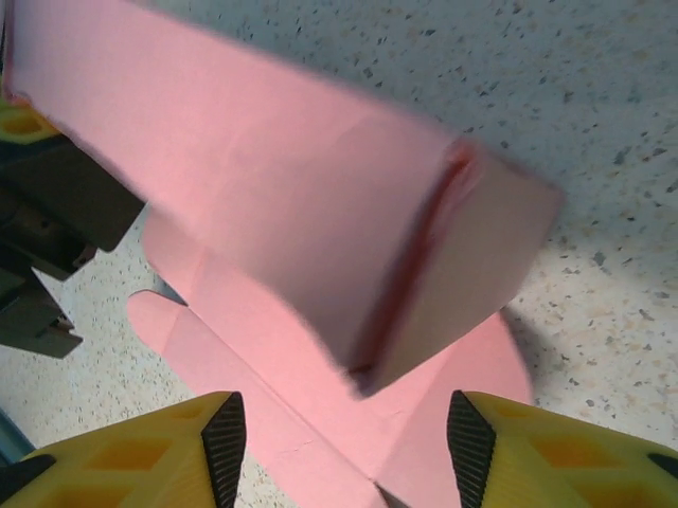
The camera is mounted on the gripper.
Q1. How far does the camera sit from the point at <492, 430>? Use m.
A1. 0.070 metres

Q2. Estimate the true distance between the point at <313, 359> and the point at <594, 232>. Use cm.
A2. 12.5 centimetres

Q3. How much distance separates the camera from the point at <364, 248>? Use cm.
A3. 6.8 centimetres

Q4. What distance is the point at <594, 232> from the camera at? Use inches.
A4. 5.1 inches

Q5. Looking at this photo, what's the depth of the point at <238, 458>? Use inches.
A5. 3.5 inches

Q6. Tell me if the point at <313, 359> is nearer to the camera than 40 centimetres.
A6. yes

